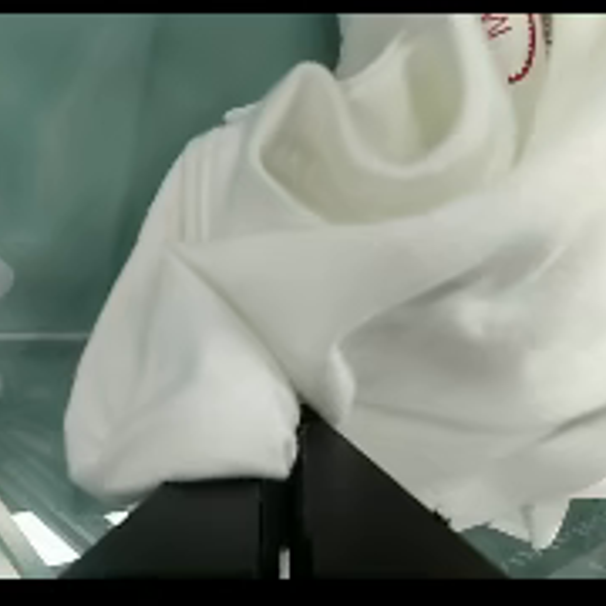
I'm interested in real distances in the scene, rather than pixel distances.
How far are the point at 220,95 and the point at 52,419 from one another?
0.078m

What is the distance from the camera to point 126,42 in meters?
0.157

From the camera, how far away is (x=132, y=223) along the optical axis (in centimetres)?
16.9

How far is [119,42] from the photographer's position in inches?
6.14

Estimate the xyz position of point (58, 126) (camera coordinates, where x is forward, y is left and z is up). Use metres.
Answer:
(0.151, 0.046, 0.033)

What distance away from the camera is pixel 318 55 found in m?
0.195

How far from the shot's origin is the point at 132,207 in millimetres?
168

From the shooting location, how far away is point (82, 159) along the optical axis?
6.17 inches

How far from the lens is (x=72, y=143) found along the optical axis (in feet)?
0.505

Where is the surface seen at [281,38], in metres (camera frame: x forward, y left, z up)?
(0.185, 0.005, 0.060)

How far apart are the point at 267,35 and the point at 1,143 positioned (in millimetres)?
67

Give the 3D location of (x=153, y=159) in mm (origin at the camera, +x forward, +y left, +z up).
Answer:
(169, 31, 30)

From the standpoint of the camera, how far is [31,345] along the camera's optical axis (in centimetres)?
15.8

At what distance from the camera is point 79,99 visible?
15.3cm

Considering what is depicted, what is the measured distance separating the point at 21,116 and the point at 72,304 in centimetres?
3.9

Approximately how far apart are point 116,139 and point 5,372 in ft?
0.165
